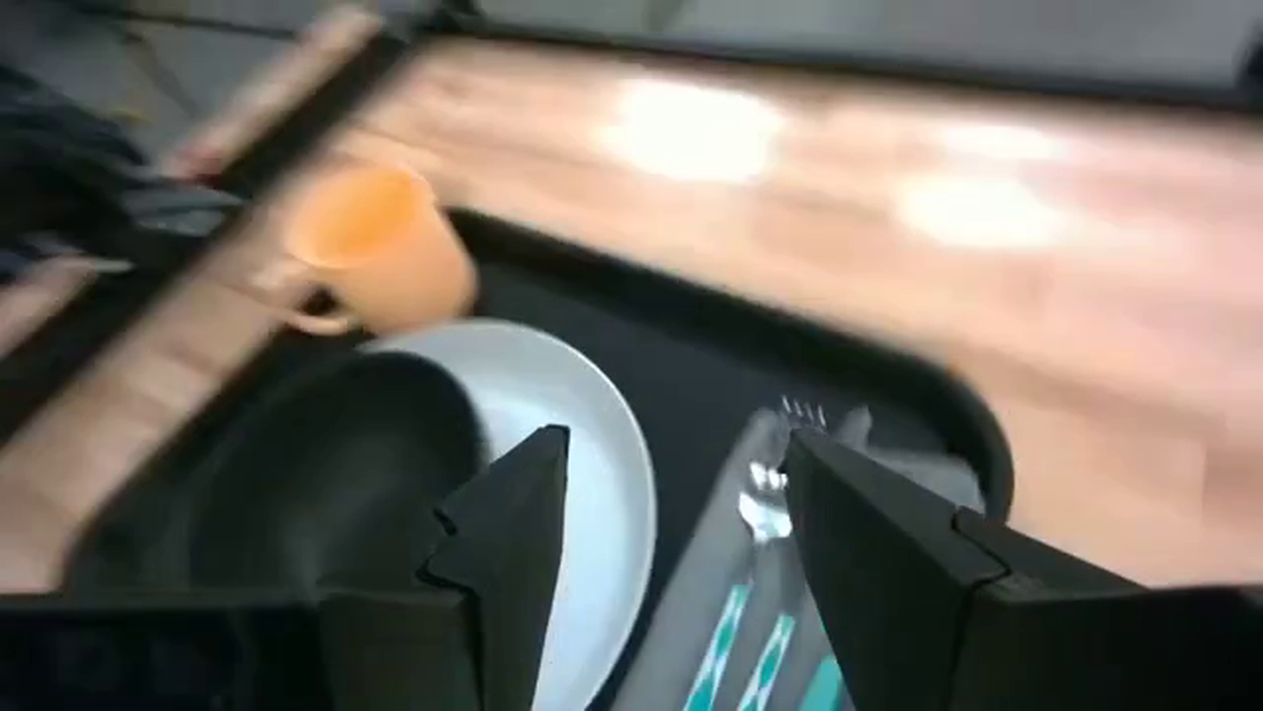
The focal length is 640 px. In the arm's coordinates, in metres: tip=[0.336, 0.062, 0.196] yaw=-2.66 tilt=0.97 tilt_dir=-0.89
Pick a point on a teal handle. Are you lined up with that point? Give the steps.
Teal handle: pixel (707, 680)
Where the gripper would land, going straight down: (783, 650)
Offset right in the image ≈ -0.034 m
Offset up in the image ≈ -0.011 m
Image right, in the arm's axes = (cos(yaw), sin(yaw)) = (cos(-2.66), sin(-2.66)) = (-0.886, -0.463)
Image up, in the arm's axes = (-sin(yaw), cos(yaw)) = (0.463, -0.886)
Move = offset right × image right + offset up × image up = -0.034 × (-0.886, -0.463) + (-0.011) × (0.463, -0.886) = (0.025, 0.025) m
Target = tip + move = (0.336, 0.062) + (0.025, 0.025) = (0.361, 0.087) m
Distance to move = √(0.025² + 0.025²) = 0.035 m
Lined up (within 0.02 m)? 0.035 ≥ 0.02, so no
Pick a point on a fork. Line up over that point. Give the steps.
Fork: pixel (760, 502)
Where the gripper would land, going straight down: (783, 650)
Offset right in the image ≈ -0.003 m
Offset up in the image ≈ 0.068 m
Image right, in the arm's axes = (cos(yaw), sin(yaw)) = (cos(-2.66), sin(-2.66)) = (-0.886, -0.463)
Image up, in the arm's axes = (-sin(yaw), cos(yaw)) = (0.463, -0.886)
Move = offset right × image right + offset up × image up = -0.003 × (-0.886, -0.463) + 0.068 × (0.463, -0.886) = (0.034, -0.059) m
Target = tip + move = (0.336, 0.062) + (0.034, -0.059) = (0.370, 0.003) m
Distance to move = √(0.034² + (-0.059)²) = 0.068 m
Already lined up (within 0.02 m)? 0.068 ≥ 0.02, so no
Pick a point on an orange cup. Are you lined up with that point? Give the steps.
Orange cup: pixel (391, 295)
Where the gripper would land, going straight down: (783, 650)
Offset right in the image ≈ -0.206 m
Offset up in the image ≈ 0.198 m
Image right, in the arm's axes = (cos(yaw), sin(yaw)) = (cos(-2.66), sin(-2.66)) = (-0.886, -0.463)
Image up, in the arm's axes = (-sin(yaw), cos(yaw)) = (0.463, -0.886)
Move = offset right × image right + offset up × image up = -0.206 × (-0.886, -0.463) + 0.198 × (0.463, -0.886) = (0.274, -0.080) m
Target = tip + move = (0.336, 0.062) + (0.274, -0.080) = (0.610, -0.018) m
Distance to move = √(0.274² + (-0.080)²) = 0.285 m
Lined up (within 0.02 m)? 0.285 ≥ 0.02, so no
